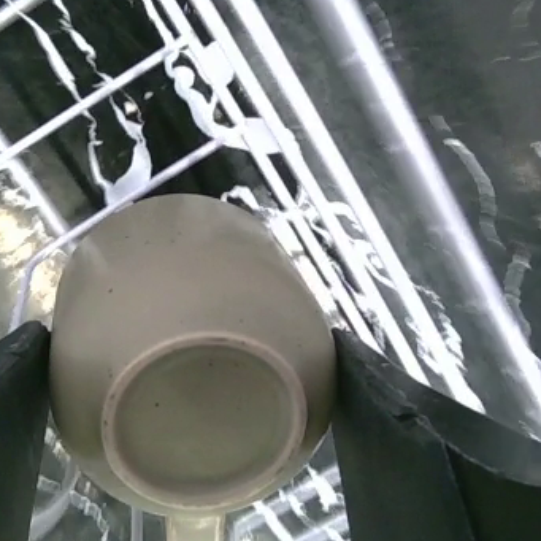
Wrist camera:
[request] Determine whether the cup is narrower than 5 in. (Y/N)
[reply] Y
